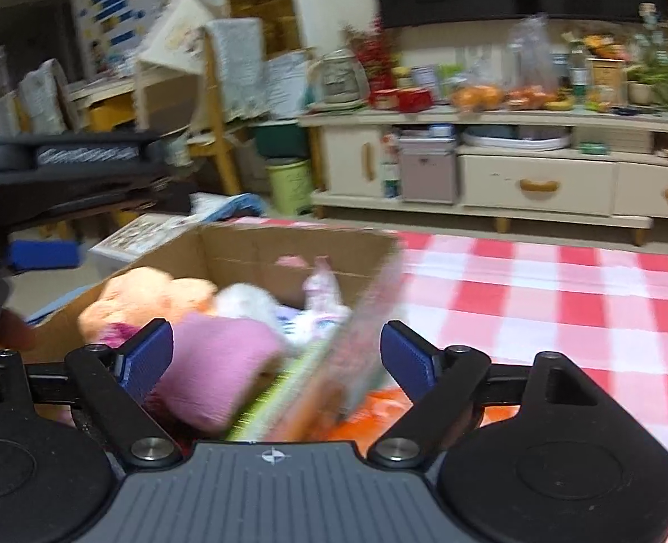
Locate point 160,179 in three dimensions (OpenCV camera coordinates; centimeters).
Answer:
(-6.0, -3.2, 13.6)

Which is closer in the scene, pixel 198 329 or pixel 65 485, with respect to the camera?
pixel 65 485

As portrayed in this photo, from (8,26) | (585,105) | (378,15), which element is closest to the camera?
(585,105)

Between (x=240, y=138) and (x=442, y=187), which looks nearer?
(x=442, y=187)

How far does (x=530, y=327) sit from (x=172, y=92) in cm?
152.7

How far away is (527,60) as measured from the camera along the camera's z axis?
1.114 m

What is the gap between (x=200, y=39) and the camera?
4.368 ft

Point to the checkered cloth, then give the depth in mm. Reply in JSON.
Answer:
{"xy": [583, 309], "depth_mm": 344}

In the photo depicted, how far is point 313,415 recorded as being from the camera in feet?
0.616

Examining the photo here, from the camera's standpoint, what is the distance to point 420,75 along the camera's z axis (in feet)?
4.419

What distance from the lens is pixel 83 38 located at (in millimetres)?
2209

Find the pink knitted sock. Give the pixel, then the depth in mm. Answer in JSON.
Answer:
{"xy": [216, 371], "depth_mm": 197}

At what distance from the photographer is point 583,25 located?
1.089m

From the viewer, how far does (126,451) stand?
0.182 ft

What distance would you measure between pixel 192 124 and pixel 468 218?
1120mm

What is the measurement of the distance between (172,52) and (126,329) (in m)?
1.428

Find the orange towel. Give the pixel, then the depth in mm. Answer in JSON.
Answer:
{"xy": [143, 303], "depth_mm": 260}

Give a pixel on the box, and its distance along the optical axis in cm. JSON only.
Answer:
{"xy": [278, 244], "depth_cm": 36.1}

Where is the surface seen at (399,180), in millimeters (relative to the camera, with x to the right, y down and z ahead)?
(227, -307, 1411)

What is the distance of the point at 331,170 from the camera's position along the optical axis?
1.553 m

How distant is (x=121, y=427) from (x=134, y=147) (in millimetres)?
96
